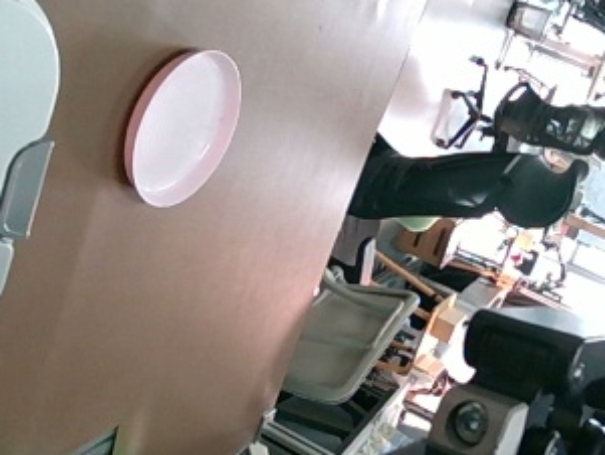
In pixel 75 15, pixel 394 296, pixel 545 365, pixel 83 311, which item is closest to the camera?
pixel 545 365

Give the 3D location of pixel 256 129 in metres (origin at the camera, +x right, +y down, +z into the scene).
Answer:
(-0.061, -0.135, 1.099)

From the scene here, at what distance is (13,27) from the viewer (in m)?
0.44

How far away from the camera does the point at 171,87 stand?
864mm

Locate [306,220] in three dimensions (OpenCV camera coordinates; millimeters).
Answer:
(11, -13, 1418)

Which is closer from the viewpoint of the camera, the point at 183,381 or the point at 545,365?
the point at 545,365

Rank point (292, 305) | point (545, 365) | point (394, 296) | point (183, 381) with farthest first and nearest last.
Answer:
1. point (394, 296)
2. point (292, 305)
3. point (183, 381)
4. point (545, 365)

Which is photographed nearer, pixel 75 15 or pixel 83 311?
pixel 75 15

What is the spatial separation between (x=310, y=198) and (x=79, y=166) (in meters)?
0.64

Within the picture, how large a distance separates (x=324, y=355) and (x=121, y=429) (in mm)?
965

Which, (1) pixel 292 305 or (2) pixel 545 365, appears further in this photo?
(1) pixel 292 305

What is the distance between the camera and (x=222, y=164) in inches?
41.50

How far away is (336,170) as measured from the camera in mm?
1451

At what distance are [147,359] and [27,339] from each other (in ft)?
0.89

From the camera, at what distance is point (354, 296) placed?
223.9 cm

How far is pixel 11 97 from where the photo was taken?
18.31 inches

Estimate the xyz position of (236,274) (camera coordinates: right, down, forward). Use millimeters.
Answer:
(-99, 73, 1245)

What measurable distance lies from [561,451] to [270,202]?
3.428 ft

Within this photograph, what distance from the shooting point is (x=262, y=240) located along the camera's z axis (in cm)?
128.0

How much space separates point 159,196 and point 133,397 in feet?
1.09

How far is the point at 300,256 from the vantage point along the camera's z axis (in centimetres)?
147.4

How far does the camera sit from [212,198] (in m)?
1.07

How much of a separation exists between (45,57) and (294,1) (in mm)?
614
